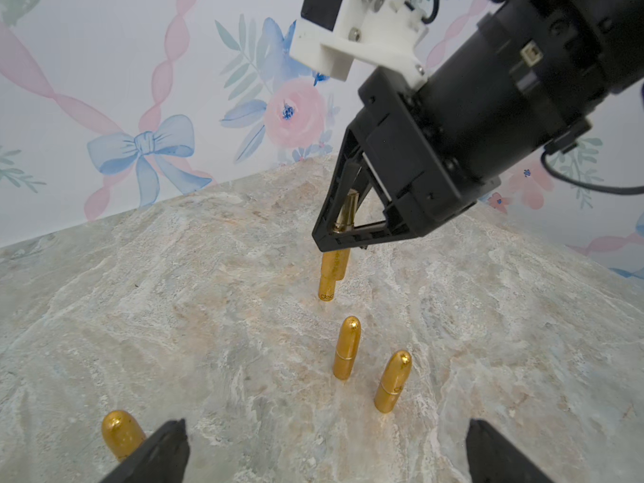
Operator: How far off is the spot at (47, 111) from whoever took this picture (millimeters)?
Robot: Close to 385 millimeters.
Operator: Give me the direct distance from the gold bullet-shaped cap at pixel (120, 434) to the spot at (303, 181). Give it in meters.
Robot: Around 0.454 meters, point to point.
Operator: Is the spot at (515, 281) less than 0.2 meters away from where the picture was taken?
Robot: No.
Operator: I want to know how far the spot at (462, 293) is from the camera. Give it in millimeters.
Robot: Estimated at 407 millimeters.
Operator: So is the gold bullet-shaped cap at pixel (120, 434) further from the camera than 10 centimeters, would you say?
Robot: Yes.
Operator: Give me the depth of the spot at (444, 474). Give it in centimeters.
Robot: That's 25.1 centimeters.
